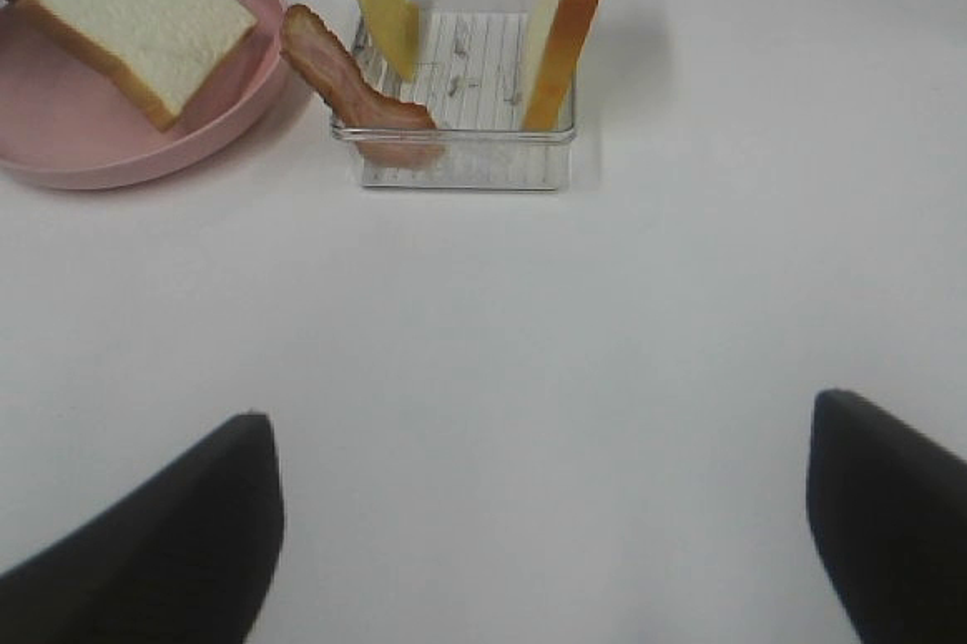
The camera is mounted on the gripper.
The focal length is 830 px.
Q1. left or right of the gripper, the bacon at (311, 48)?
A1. Left

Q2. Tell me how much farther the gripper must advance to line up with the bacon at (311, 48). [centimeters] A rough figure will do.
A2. Around 34 centimeters

